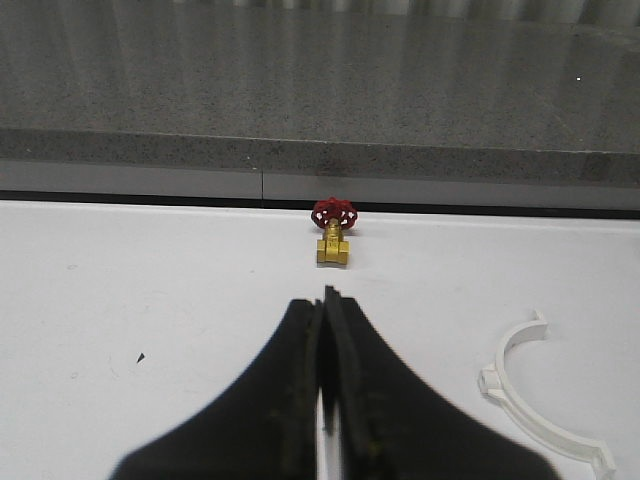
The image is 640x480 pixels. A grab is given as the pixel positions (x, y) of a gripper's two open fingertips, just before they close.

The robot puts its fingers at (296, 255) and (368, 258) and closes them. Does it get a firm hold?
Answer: Yes

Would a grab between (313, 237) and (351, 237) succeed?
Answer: Yes

